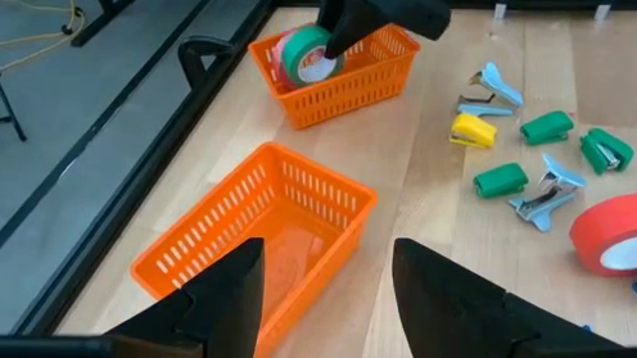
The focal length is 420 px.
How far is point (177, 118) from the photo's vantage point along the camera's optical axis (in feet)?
1.480

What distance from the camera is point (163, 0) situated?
269.7cm

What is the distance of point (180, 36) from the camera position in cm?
233.8

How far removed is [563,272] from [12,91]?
9.002 ft

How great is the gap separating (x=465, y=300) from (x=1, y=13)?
399.0 cm

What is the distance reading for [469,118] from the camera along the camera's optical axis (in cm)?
38.8

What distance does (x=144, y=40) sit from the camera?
93.32 inches

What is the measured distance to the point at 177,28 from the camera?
238.9 centimetres

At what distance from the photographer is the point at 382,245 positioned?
34.0 centimetres

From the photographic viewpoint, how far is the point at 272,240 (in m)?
0.352

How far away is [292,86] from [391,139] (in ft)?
0.376

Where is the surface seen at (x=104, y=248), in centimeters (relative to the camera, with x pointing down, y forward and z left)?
(6.3, 36.3, 19.5)

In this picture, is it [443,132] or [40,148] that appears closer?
[443,132]

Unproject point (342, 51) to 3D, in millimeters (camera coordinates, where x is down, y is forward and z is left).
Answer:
(-124, 409, -22)

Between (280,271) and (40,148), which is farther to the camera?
(40,148)

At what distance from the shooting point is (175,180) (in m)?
0.416

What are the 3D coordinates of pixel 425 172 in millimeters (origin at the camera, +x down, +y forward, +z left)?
(-6, 384, -96)

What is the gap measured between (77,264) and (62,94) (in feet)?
7.157

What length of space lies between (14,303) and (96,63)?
1.476 meters

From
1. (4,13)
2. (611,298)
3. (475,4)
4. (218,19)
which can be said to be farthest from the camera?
(4,13)

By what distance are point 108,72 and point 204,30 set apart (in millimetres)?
585

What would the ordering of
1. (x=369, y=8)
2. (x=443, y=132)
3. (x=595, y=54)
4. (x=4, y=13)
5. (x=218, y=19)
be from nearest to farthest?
1. (x=369, y=8)
2. (x=443, y=132)
3. (x=595, y=54)
4. (x=218, y=19)
5. (x=4, y=13)

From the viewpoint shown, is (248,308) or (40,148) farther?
(40,148)
